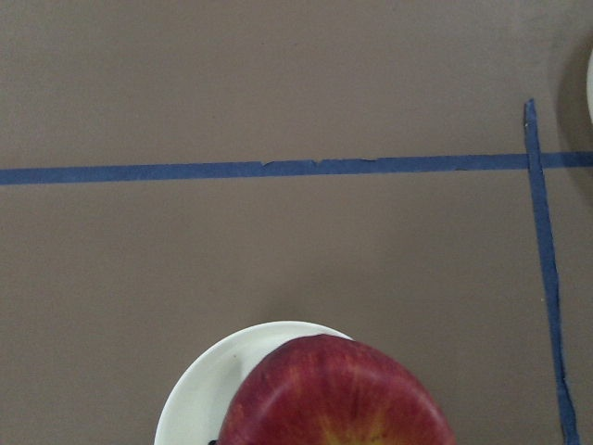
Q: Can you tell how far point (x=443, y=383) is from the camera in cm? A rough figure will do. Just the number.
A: 24
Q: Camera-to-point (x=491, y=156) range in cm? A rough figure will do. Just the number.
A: 26
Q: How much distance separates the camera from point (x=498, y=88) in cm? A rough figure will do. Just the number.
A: 27
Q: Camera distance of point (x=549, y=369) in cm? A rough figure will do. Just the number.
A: 24
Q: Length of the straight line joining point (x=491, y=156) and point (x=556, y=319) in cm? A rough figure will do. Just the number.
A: 10
